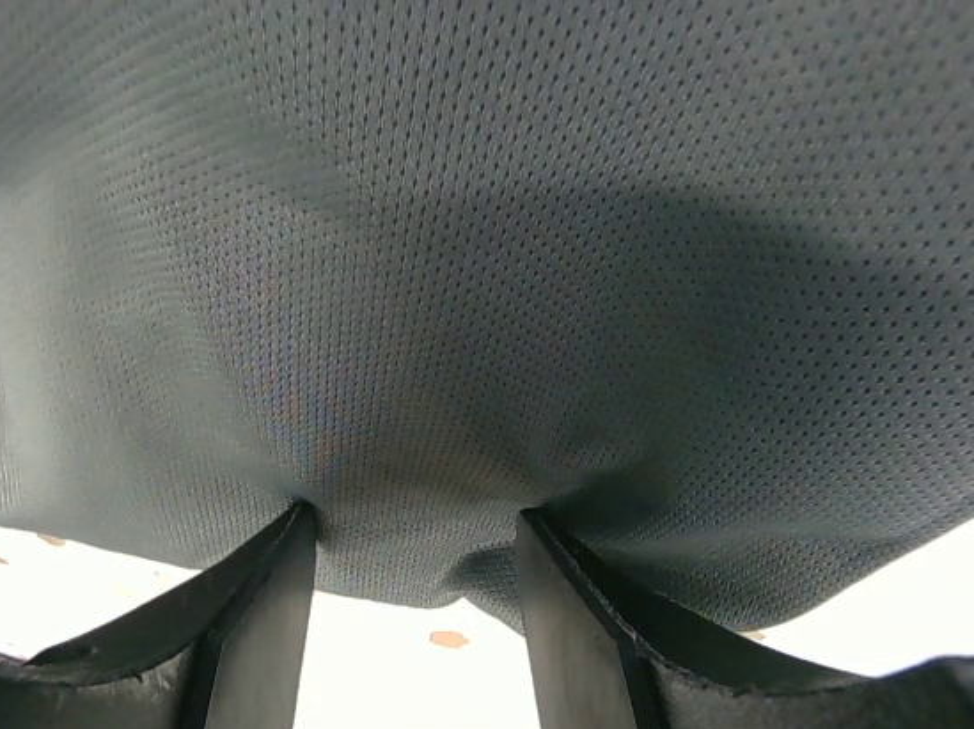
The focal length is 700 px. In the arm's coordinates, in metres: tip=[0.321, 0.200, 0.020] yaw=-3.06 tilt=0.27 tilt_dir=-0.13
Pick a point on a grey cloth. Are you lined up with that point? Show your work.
Grey cloth: at (428, 270)
Going straight down, the gripper lands at: (414, 520)
Gap right in the image ≈ 0.004 m
Gap up in the image ≈ 0.067 m
Image right, in the arm's axes = (cos(yaw), sin(yaw)) = (cos(-3.06), sin(-3.06)) = (-0.997, -0.082)
Image up, in the arm's axes = (-sin(yaw), cos(yaw)) = (0.082, -0.997)
Move = gap right × image right + gap up × image up = 0.004 × (-0.997, -0.082) + 0.067 × (0.082, -0.997) = (0.002, -0.067) m
Goal = tip + move = (0.321, 0.200) + (0.002, -0.067) = (0.323, 0.133) m
Length of the move = √(0.002² + (-0.067)²) = 0.067 m
Lined up (within 0.02 m)? 0.067 ≥ 0.02, so no
